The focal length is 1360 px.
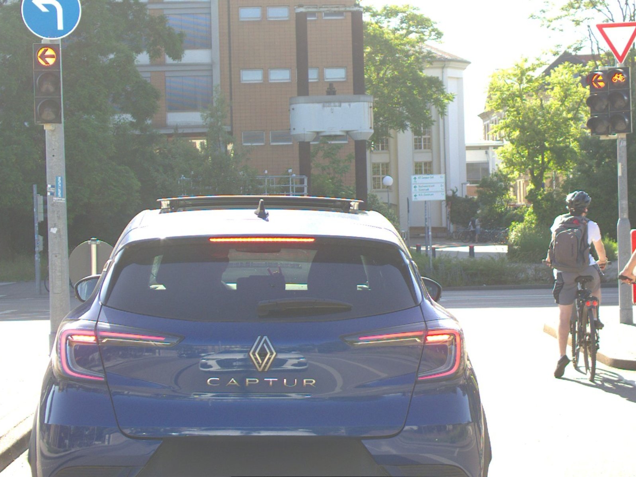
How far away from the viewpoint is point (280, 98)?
79.4m

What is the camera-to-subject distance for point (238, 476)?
4794 mm

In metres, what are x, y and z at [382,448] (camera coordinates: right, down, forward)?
(0.23, 0.74, 4.84)

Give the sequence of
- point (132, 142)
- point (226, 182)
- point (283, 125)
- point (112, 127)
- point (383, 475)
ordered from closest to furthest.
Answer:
point (383, 475) → point (226, 182) → point (112, 127) → point (132, 142) → point (283, 125)

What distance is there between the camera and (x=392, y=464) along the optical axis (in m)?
4.87

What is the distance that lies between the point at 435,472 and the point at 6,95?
50.4 m

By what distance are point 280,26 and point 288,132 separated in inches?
242

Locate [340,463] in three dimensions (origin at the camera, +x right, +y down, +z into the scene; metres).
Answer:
(0.08, 0.79, 4.85)

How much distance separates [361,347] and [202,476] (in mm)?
747

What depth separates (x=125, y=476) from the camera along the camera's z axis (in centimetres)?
482

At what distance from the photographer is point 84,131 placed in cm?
5229

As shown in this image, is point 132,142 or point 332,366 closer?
point 332,366

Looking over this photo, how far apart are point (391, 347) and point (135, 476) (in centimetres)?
102

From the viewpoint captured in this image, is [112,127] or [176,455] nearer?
[176,455]

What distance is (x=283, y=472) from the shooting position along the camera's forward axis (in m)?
4.95

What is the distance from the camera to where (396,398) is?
491 cm

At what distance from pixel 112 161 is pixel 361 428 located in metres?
51.2

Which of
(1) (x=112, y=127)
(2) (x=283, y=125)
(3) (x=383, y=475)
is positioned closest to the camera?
(3) (x=383, y=475)

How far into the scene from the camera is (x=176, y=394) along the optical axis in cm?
487

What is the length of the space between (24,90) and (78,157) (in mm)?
3220

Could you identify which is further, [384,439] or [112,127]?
[112,127]

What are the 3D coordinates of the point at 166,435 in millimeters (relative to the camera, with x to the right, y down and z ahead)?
(-540, 695, 4847)

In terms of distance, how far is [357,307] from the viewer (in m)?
5.14
